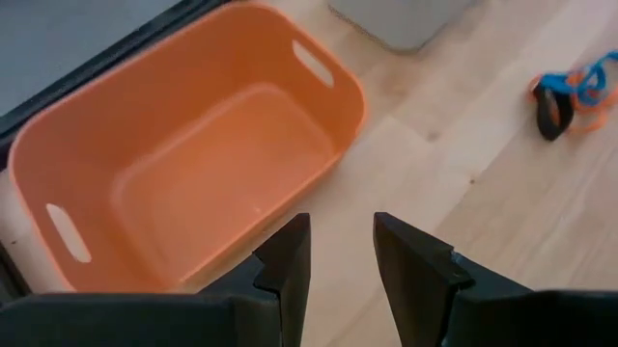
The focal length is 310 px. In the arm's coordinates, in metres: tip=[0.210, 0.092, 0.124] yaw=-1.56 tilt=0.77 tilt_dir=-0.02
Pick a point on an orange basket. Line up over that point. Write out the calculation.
Orange basket: pixel (164, 160)
Going straight down, the gripper lands at: (322, 277)
Error right in the picture ≈ -0.135 m
Error up in the picture ≈ 0.097 m
Picture right, in the arm's axes = (cos(yaw), sin(yaw)) = (cos(-1.56), sin(-1.56)) = (0.011, -1.000)
Picture up, in the arm's axes = (-sin(yaw), cos(yaw)) = (1.000, 0.011)
Move = error right × picture right + error up × picture up = -0.135 × (0.011, -1.000) + 0.097 × (1.000, 0.011) = (0.096, 0.136) m
Target = tip + move = (0.210, 0.092) + (0.096, 0.136) = (0.306, 0.228) m
Length of the move = √(0.096² + 0.136²) = 0.166 m
Lined up already (within 0.02 m)? 0.166 ≥ 0.02, so no
